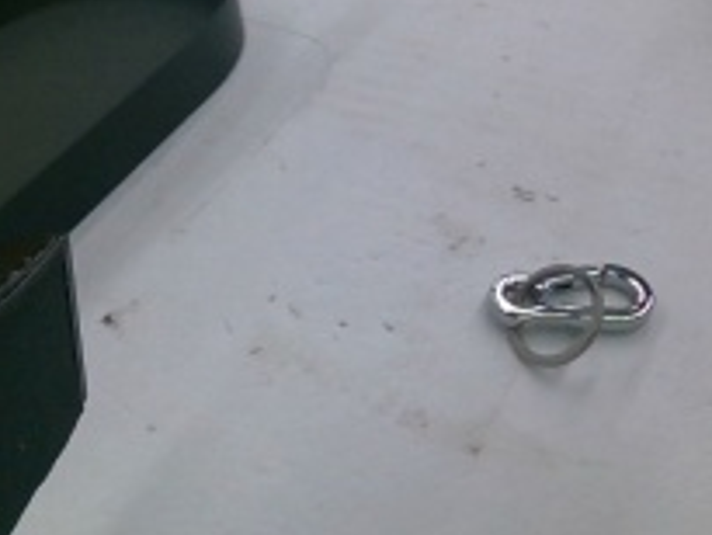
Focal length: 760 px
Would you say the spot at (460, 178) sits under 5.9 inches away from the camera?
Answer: No.
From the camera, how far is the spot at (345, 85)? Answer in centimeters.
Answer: Approx. 31.4 centimeters.
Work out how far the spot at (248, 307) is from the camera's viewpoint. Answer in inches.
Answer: Approx. 9.4 inches.
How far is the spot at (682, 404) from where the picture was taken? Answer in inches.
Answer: Approx. 8.2 inches.
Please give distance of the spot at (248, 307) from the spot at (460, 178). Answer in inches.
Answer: Approx. 3.6 inches.
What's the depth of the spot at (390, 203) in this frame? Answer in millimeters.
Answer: Approx. 266 millimeters.
